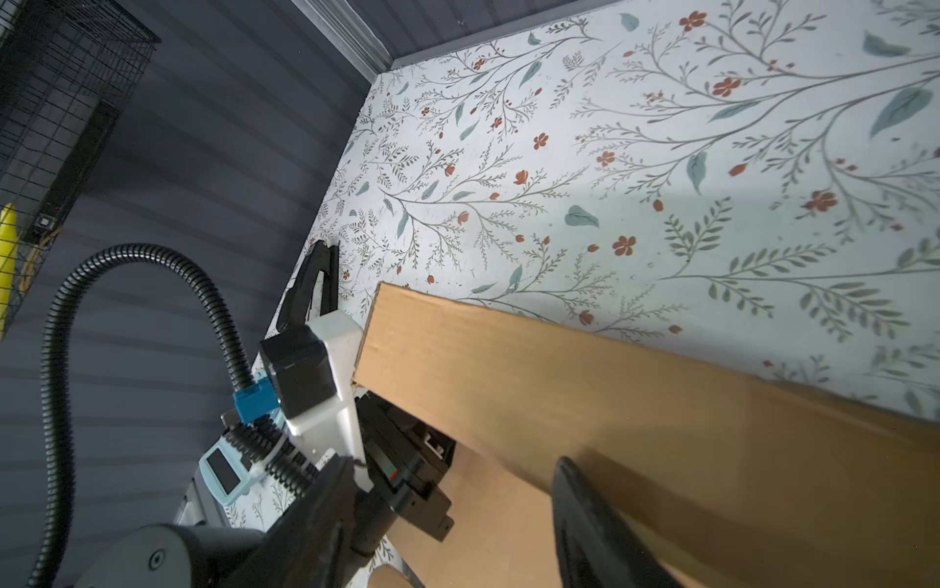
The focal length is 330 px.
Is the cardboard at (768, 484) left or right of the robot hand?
Right!
